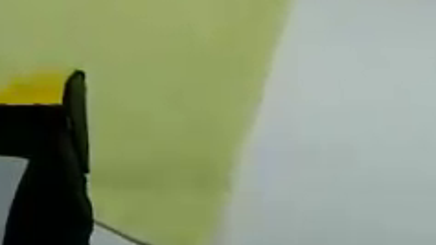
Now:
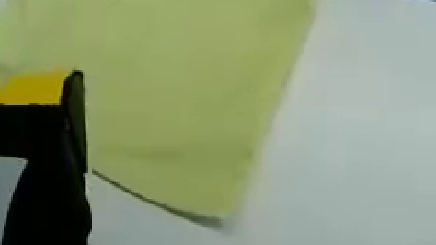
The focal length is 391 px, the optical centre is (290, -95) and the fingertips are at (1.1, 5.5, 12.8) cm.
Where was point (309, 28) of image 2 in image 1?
[287, 17]
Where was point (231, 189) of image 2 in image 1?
[208, 222]
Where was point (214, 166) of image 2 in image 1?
[188, 190]
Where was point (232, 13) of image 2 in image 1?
[197, 2]
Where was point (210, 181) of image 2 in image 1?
[185, 213]
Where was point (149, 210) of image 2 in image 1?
out of view
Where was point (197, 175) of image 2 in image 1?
[171, 203]
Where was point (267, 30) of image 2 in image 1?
[239, 19]
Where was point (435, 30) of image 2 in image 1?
[426, 20]
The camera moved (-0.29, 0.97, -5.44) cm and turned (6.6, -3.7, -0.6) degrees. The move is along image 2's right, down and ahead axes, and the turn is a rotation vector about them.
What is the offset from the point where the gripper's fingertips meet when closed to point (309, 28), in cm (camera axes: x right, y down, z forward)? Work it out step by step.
In image 1: (287, 17)
Lens distortion: small
Corrected for the turn = (287, 17) rotated by (-6.6, 3.7, 0.6) degrees = (311, 68)
Disparity in y = 68 − 28 = 40 px
Pixels from centre = 68 − (-95) = 163 px
Depth = (focal length × move down − pixels from centre × move ahead) / disparity = (391 × 0.97 − 163 × (-5.44)) / 40 = (379.27 − (-886.72)) / 40 = 1265.99 / 40 = 31.6 cm
Right of the camera ≈ 1.6 cm
Down from the camera ≈ 10.3 cm
From the fingertips = (right, down, depth) − fingertips = (1.6, 10.3, 31.6) − (1.1, 5.5, 12.8) = (0.5, 4.8, 18.8) cm
Between the fingers? no
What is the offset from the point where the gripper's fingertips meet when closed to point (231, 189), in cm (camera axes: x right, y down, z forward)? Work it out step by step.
In image 1: (208, 222)
Lens distortion: too large to triangulate
Depth by eye ≈ 20.4 cm
Right of the camera ≈ -3.9 cm
Down from the camera ≈ 18.6 cm
From the fingertips = (right, down, depth) − fingertips = (-3.9, 18.6, 20.4) − (1.1, 5.5, 12.8) = (-5.0, 13.1, 7.6) cm
Between the fingers? no
